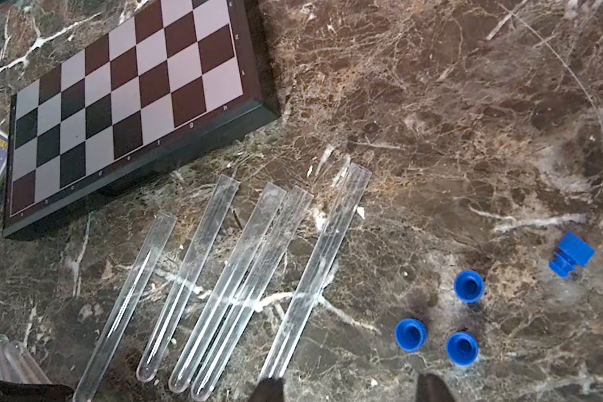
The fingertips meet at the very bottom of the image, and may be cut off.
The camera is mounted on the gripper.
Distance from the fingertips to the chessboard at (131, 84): 34 cm.
